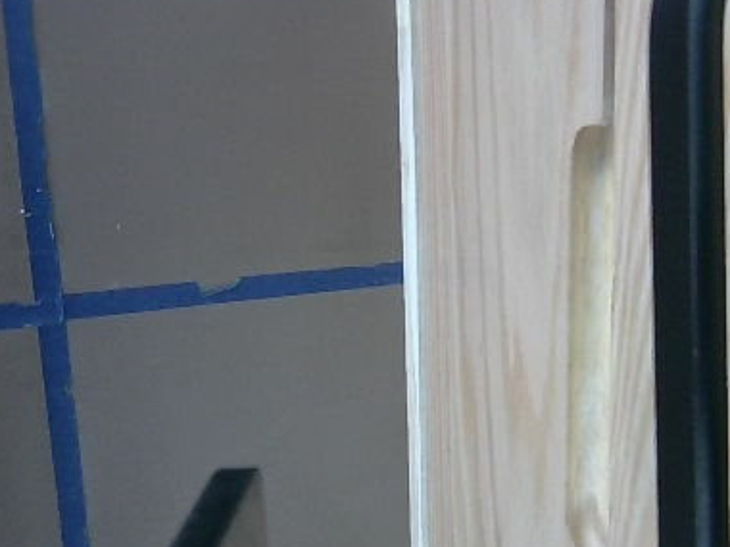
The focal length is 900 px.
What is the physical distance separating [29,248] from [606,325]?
0.712 ft

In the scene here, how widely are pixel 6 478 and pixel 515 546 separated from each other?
195mm

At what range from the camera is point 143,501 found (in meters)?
0.373

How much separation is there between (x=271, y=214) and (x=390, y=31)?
0.089m

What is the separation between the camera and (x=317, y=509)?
39.3 centimetres

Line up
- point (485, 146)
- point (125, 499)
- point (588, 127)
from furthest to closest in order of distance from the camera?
point (125, 499) > point (485, 146) > point (588, 127)

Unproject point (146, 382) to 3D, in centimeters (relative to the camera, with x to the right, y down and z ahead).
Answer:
(-8.5, 4.3, 36.6)

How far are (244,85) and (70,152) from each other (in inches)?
2.71

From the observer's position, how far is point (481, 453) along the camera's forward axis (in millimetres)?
322

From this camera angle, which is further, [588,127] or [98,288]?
[98,288]

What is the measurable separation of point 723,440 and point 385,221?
247 millimetres

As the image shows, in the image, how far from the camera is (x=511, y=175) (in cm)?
27.9

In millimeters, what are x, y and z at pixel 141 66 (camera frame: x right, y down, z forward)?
(-83, -77, 347)

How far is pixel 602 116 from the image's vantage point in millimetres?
226

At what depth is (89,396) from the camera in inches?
14.20

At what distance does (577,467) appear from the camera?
25.8cm

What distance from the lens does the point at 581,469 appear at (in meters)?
0.257

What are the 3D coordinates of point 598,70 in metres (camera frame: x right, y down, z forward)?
(0.059, -0.052, 0.225)

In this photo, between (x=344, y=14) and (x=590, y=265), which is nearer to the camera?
(x=590, y=265)

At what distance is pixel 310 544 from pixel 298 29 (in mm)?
216

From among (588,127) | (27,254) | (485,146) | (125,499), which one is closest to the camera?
(588,127)

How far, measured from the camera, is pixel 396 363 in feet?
1.288

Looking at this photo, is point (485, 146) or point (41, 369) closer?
point (485, 146)
